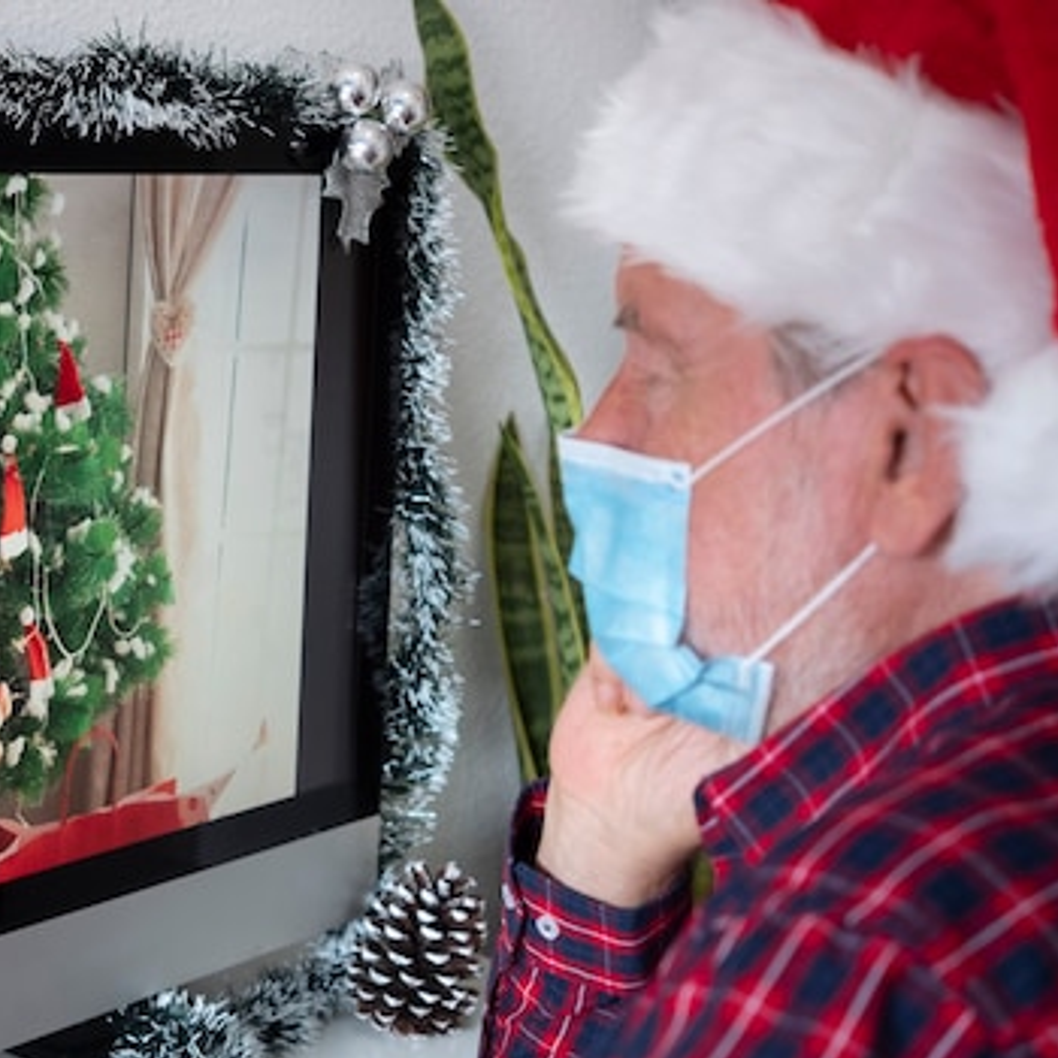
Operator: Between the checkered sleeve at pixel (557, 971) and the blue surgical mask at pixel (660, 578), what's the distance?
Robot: approx 1.0 ft
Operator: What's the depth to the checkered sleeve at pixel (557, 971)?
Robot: 5.7 ft.
